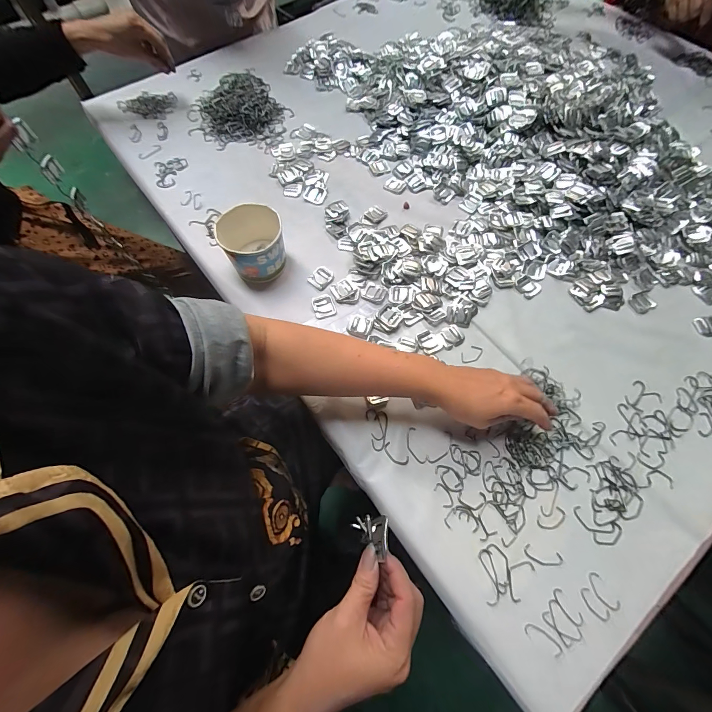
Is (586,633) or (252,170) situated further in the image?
(252,170)

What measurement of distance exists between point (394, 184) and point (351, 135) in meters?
0.145

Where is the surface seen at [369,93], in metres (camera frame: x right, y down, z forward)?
(0.028, -0.542, 0.702)

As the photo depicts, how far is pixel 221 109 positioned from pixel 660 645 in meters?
1.446

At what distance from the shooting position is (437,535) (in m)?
0.385

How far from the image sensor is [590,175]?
1.835 ft

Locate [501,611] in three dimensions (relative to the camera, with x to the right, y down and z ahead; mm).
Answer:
(152, 267, 354)

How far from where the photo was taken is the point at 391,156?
0.637 metres

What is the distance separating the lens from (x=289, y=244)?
561mm

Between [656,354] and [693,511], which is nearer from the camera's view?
[693,511]

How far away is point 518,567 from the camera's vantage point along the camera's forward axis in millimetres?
371

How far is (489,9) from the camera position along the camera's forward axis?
33.08 inches

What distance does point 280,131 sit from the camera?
665 mm

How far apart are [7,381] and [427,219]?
0.556m

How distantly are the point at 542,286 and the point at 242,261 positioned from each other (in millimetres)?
448

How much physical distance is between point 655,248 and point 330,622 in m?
0.683

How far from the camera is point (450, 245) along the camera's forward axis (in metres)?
0.549

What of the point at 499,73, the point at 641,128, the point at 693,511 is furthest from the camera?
the point at 499,73

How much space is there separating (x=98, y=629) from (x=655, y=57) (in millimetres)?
1326

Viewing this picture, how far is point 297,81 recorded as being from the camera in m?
0.742

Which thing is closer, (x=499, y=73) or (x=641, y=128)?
(x=641, y=128)

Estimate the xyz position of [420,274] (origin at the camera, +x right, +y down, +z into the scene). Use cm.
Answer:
(9.9, -12.4, 52.1)

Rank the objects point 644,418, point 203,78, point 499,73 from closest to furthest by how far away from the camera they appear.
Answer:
point 644,418 < point 499,73 < point 203,78
